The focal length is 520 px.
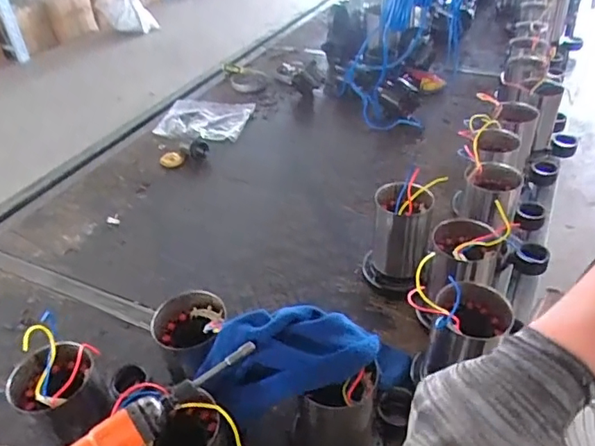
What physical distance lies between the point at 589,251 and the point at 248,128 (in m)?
1.543

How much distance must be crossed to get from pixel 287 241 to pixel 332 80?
2.443 feet

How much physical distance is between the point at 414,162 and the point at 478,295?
0.621 m

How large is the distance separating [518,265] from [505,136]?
24.4cm

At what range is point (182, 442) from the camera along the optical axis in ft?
1.917

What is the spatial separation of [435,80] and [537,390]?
1.383 metres

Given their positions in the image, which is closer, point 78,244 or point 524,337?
point 524,337

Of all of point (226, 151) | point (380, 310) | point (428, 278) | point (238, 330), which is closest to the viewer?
point (238, 330)

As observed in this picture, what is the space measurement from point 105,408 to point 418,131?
991mm

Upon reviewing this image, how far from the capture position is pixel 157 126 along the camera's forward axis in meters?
1.433

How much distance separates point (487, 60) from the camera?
1.805 meters

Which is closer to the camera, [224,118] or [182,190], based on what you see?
[182,190]

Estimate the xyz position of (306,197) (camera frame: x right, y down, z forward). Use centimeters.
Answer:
(2.0, -5.6, 114.2)

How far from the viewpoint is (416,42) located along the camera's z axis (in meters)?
1.469

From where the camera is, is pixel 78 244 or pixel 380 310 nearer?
pixel 380 310

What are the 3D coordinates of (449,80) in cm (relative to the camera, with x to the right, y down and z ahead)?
(47.2, -44.3, 159.2)

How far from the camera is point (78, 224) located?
3.601ft

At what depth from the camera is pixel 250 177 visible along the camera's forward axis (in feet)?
4.032

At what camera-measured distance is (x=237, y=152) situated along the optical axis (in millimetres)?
1318

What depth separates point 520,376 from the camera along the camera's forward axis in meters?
0.355

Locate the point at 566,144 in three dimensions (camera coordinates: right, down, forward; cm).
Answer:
(61.1, -17.7, 116.3)

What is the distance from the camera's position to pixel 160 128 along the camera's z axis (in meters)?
1.425

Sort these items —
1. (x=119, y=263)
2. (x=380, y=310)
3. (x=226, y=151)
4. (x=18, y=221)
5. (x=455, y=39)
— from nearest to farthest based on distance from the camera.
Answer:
1. (x=380, y=310)
2. (x=119, y=263)
3. (x=18, y=221)
4. (x=226, y=151)
5. (x=455, y=39)
